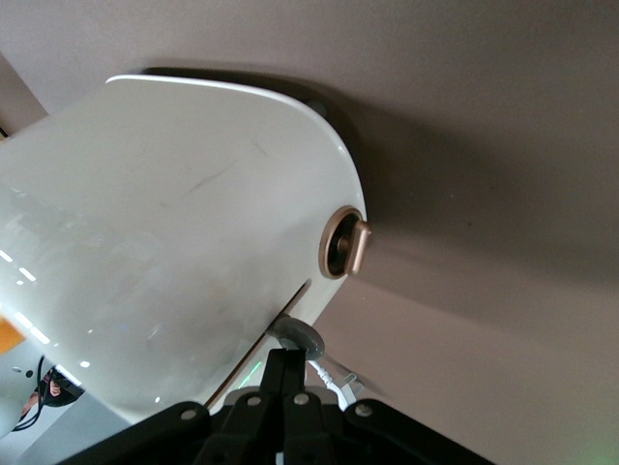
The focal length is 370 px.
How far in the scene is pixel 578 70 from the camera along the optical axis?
129 mm

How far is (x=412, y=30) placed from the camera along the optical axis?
5.94 inches

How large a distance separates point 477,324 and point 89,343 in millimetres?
227

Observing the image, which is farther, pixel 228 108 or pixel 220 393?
pixel 228 108

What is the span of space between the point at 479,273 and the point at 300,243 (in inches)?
4.54

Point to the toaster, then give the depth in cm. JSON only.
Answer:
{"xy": [175, 252], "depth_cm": 13.7}

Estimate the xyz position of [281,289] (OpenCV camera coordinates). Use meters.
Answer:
(-0.014, 0.025, 0.169)

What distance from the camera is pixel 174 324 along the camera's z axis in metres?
0.13

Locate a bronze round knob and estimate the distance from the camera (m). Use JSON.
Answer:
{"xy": [345, 244], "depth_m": 0.199}

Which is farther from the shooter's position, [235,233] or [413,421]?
[235,233]

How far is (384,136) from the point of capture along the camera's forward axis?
194 millimetres

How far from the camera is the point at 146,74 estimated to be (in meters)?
0.28

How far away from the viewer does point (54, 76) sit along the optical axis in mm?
367

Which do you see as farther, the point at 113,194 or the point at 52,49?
the point at 52,49

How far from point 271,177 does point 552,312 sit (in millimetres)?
173

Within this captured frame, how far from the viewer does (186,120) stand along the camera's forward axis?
189 mm

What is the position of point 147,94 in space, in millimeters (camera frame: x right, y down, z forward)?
(-101, -84, 225)

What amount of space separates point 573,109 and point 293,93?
5.26 inches

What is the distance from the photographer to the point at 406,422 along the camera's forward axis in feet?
0.32
